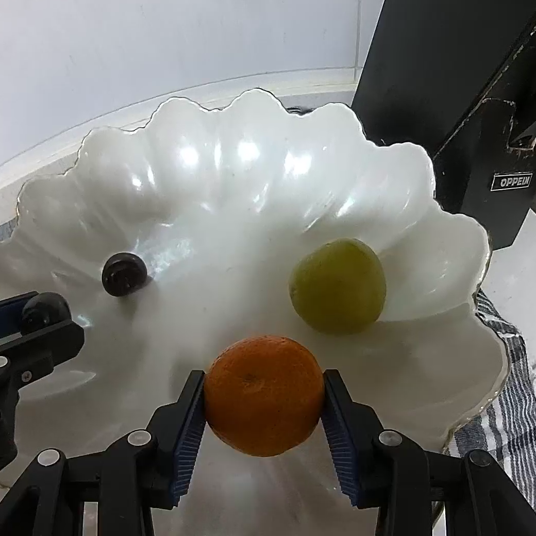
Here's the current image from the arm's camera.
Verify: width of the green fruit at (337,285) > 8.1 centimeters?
no
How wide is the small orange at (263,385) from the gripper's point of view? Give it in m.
0.040 meters
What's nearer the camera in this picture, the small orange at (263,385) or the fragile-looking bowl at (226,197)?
the small orange
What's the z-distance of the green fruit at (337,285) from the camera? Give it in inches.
5.4 inches
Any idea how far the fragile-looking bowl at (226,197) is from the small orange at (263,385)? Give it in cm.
15.8 centimeters
